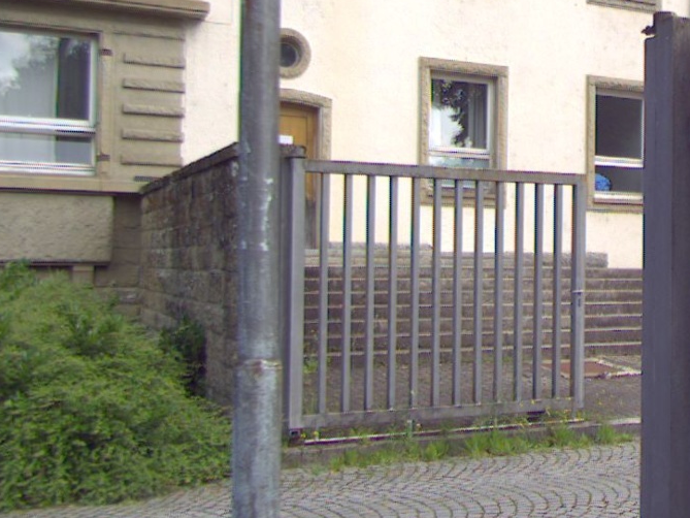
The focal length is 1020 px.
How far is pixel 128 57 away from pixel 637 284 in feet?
41.1

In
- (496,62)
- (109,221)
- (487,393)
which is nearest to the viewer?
(487,393)

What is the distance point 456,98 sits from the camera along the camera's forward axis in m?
19.1

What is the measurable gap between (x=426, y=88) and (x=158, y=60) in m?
4.30

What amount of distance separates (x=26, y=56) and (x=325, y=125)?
13.4ft

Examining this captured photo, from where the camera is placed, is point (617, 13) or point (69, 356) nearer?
point (69, 356)

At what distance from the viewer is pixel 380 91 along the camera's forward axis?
16.1 metres

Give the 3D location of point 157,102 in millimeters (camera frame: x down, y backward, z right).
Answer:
(-2097, -15078, -2504)

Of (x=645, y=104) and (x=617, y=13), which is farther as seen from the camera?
(x=617, y=13)

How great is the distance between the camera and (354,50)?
628 inches

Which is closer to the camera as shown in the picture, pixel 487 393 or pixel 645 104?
pixel 645 104

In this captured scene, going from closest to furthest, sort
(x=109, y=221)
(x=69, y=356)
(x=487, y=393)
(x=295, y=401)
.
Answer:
(x=69, y=356) < (x=487, y=393) < (x=295, y=401) < (x=109, y=221)

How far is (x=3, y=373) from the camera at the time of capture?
799 cm

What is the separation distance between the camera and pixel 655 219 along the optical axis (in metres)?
3.21

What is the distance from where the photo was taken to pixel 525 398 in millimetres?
9081

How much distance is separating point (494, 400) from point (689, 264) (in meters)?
5.99

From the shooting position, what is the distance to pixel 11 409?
7.72 m

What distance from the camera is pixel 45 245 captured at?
47.6 ft

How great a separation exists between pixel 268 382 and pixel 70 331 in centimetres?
153

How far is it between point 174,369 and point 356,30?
7814 mm

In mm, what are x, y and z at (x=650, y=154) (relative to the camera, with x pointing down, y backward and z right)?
(-337, -3271, 1012)

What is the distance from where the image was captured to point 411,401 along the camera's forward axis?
8.84 metres

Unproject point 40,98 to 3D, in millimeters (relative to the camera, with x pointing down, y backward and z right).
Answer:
(-2140, -15265, -4034)
